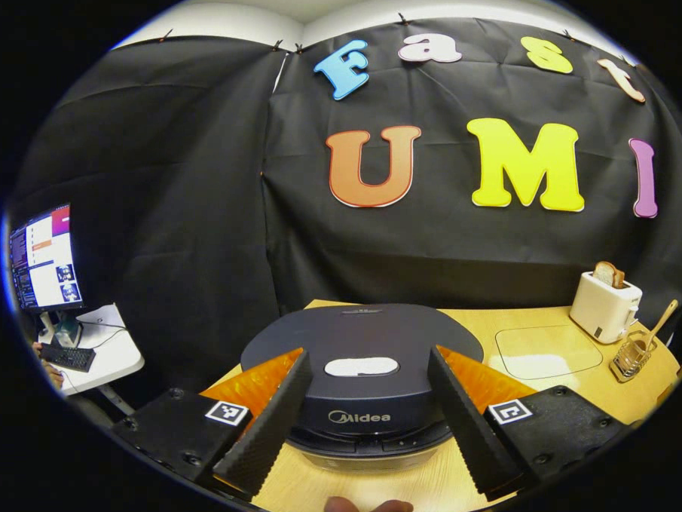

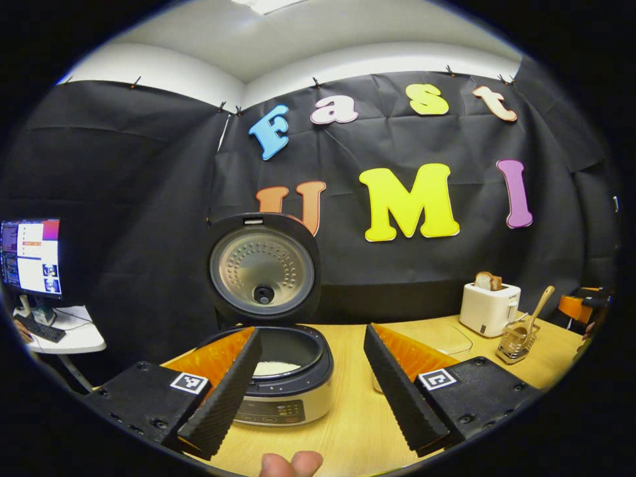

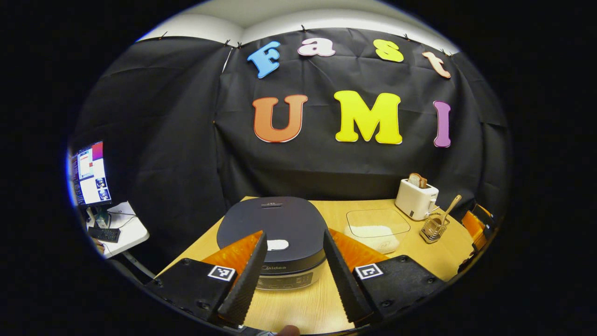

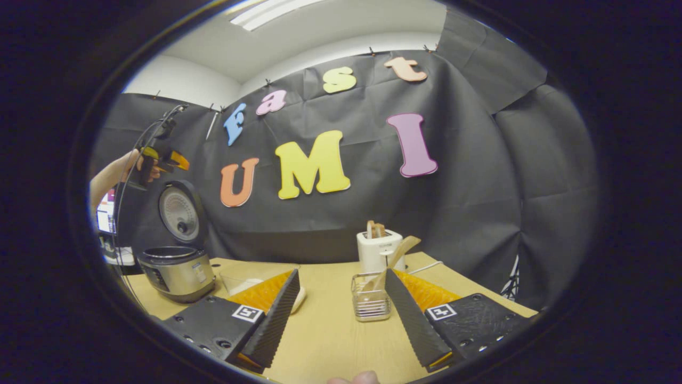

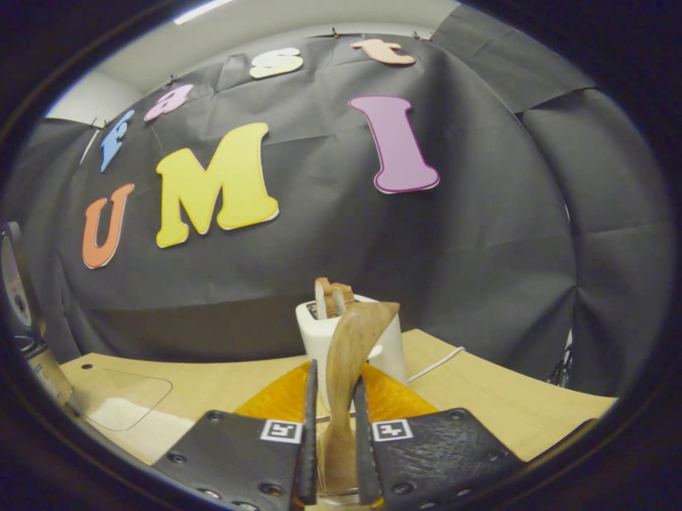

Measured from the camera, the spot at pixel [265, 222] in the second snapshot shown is 331 mm away.
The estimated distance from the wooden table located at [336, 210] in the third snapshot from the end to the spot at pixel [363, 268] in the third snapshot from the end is 628 mm.
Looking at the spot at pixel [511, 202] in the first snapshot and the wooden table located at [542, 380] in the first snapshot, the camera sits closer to the wooden table located at [542, 380] in the first snapshot.
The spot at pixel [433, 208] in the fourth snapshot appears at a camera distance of 654 mm.
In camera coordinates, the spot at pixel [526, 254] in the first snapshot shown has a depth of 507 mm.
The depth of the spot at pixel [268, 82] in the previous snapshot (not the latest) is 950 mm.
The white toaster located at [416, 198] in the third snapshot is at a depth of 462 mm.
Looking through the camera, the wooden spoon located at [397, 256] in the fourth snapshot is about 338 mm away.
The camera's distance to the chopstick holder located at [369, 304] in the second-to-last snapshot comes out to 289 mm.
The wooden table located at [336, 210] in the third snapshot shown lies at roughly 657 mm from the camera.
